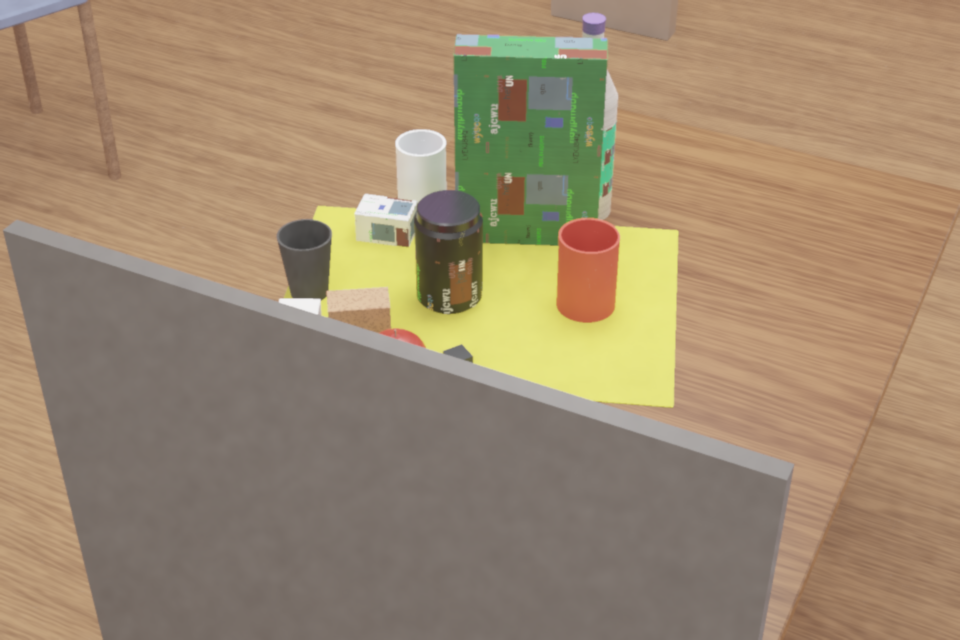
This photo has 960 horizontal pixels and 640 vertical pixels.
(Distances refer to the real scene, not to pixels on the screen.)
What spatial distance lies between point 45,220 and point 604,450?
7.354 feet

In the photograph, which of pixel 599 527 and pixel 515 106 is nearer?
pixel 599 527

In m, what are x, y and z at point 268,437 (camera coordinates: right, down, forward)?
(-0.200, 0.111, 1.385)

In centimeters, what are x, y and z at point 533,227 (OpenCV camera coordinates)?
(7.4, -12.8, 202.1)

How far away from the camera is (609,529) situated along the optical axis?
4.083ft

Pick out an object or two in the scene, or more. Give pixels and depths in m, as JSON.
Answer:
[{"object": "mug", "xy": [420, 164], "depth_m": 2.050}]

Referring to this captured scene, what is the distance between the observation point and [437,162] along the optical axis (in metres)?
2.059

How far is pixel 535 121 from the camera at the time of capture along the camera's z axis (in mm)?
1917

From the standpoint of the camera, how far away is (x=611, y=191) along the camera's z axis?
2.086 m

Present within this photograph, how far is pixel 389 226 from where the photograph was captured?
6.626 feet

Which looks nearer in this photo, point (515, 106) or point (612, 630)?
point (612, 630)

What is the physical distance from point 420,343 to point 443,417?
519mm

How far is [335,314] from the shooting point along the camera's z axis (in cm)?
183.3

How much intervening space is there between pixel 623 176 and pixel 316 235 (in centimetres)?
50.8

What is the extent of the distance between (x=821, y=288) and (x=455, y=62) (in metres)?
0.574

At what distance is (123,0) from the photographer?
157.00 inches

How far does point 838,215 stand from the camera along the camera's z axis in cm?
210.2

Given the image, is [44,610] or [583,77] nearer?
[583,77]
